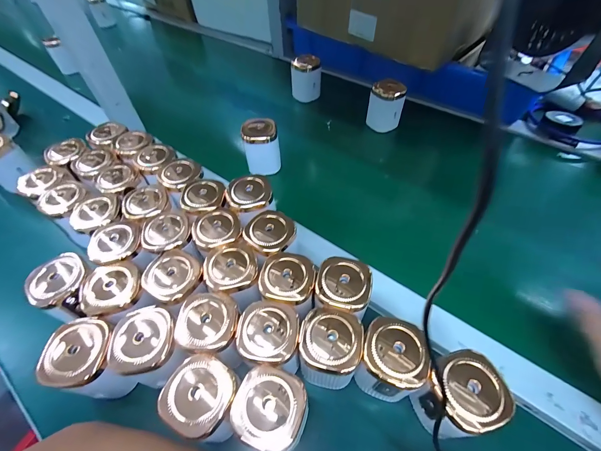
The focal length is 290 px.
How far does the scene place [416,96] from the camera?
60.6 centimetres

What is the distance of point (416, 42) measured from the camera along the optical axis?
1.633 feet

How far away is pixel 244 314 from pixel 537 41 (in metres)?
0.577

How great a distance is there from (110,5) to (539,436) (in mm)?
1448

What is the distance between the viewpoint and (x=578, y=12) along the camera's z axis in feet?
1.282

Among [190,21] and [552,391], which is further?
[190,21]

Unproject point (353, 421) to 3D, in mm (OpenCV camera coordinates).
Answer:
(51, 187, 276)

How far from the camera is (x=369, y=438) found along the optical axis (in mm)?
270

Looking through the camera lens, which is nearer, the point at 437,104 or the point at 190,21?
the point at 437,104

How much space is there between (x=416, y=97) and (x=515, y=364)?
1.695ft

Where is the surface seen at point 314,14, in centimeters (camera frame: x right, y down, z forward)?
(2.9, -44.5, 60.9)

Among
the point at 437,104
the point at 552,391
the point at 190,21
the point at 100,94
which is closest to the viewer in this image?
the point at 552,391

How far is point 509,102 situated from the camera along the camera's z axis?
0.510 metres

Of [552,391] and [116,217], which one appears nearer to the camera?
[552,391]

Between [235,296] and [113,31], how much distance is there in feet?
3.978

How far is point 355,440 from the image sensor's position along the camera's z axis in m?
0.269

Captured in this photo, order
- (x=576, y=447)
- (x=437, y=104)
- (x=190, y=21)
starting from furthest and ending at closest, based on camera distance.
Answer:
(x=190, y=21), (x=437, y=104), (x=576, y=447)

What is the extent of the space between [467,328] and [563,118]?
0.454 meters

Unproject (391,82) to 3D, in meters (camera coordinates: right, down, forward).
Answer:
(0.159, -0.251, 0.508)

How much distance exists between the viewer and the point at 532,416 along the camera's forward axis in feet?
0.892

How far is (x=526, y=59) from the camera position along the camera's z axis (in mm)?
541

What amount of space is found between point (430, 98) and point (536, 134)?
0.201 m

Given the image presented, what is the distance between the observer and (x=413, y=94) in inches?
23.84
